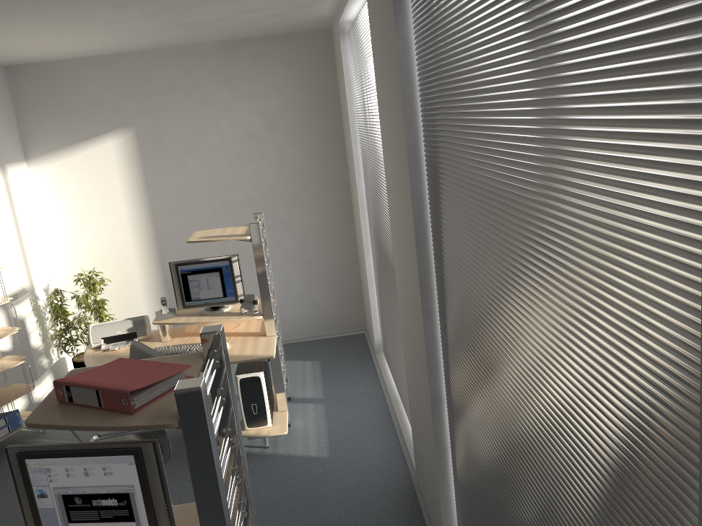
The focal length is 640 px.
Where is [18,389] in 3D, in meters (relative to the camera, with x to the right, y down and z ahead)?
(-2.68, 1.02, 5.13)

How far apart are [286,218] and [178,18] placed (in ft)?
7.64

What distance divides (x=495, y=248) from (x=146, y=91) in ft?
16.3

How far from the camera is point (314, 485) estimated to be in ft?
13.1

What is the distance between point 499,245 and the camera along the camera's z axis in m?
1.77

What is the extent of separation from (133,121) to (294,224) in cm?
178

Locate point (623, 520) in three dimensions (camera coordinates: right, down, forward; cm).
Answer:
(51, 48, 121)

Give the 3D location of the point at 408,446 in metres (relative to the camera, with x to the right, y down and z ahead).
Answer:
(0.38, 1.21, 4.20)

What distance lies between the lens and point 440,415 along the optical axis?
9.70ft

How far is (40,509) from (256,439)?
2.46m

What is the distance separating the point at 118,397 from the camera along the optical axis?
1800 mm

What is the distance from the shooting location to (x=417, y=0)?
240cm

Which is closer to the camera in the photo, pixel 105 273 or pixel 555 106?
pixel 555 106

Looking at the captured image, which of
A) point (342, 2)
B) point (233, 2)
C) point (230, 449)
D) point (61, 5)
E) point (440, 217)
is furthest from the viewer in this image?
point (342, 2)

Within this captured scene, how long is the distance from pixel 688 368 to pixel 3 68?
251 inches

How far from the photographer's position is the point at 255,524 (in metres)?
2.35

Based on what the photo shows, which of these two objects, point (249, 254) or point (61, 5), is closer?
point (61, 5)

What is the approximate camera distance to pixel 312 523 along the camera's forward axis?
361cm

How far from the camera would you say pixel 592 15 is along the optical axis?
1.06m

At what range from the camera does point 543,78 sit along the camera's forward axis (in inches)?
51.8

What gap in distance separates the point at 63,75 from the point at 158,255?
6.09 ft

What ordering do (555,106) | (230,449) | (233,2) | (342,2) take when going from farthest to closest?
(342,2) > (233,2) > (230,449) > (555,106)

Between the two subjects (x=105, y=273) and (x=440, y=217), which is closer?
(x=440, y=217)
